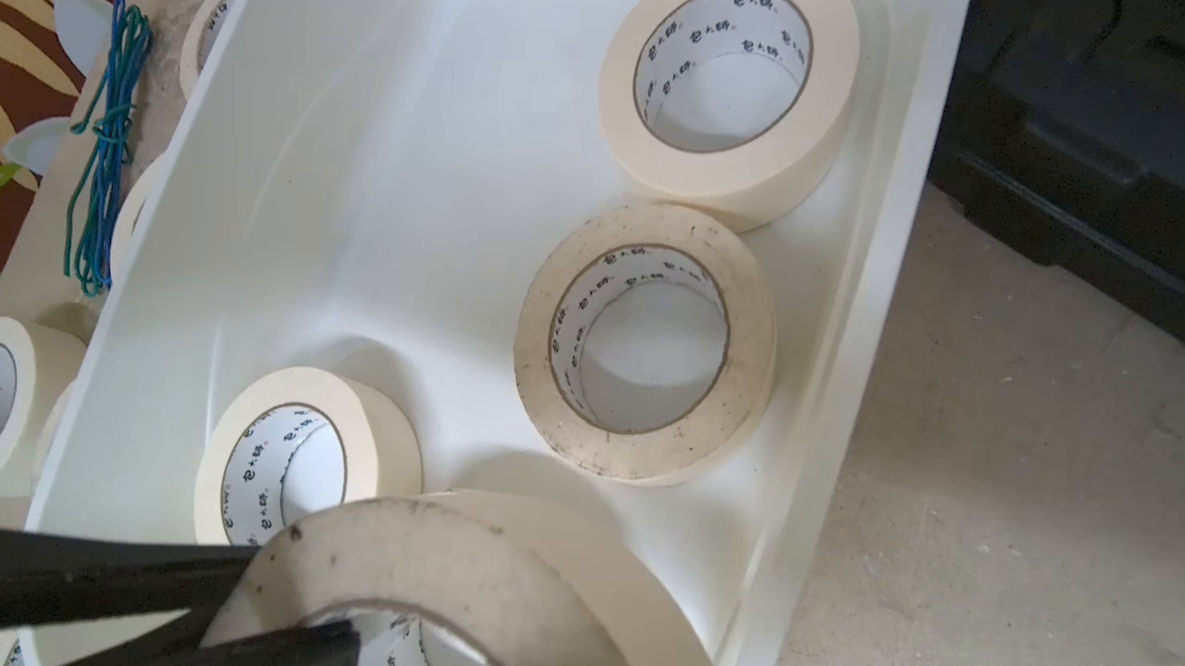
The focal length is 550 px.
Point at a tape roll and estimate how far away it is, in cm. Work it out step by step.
Position in the image: (728, 70)
Endpoints: (615, 34), (846, 123)
Span in the image = sqrt((846 - 615)**2 + (123 - 34)**2) = 248 px
Real span ~ 11.9 cm
Depth = focal length * real span / span in the image = 550 * 11.9 / 248 = 26.4 cm
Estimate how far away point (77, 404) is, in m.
0.257
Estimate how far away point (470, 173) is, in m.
0.324
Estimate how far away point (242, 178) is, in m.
0.293
